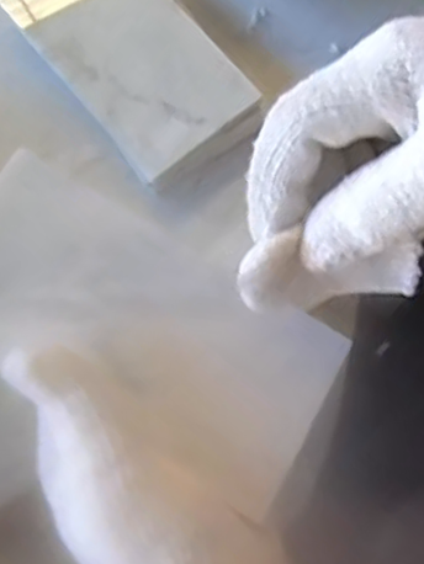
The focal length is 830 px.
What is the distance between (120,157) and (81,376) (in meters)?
0.168

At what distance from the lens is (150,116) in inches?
17.11

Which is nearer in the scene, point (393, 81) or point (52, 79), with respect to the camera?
point (393, 81)

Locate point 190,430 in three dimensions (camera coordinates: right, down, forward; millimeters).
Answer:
(-8, 54, 313)

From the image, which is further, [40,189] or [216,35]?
[216,35]

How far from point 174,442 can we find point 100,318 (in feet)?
0.175

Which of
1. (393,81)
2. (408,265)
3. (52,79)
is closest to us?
(393,81)

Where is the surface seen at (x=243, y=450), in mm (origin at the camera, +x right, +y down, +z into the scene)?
(12, 61, 314)

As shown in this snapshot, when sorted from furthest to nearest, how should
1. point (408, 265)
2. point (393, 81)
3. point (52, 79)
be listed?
1. point (52, 79)
2. point (408, 265)
3. point (393, 81)

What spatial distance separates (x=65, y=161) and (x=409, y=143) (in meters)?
0.216

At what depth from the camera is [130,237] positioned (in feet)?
1.060

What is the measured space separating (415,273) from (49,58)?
246 mm

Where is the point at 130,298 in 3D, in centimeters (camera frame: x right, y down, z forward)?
(-3.1, 0.6, 31.9)

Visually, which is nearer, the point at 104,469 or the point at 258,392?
the point at 104,469

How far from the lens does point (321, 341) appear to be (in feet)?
1.067

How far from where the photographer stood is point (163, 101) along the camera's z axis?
437mm

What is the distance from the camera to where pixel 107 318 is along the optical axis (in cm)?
31.8

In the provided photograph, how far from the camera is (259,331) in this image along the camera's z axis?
0.323m

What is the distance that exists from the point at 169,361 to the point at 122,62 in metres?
0.195

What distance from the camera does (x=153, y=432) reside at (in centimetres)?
31.0

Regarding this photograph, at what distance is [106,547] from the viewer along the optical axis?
0.292 meters

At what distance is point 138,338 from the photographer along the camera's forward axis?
1.041ft

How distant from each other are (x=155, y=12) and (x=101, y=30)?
32 millimetres
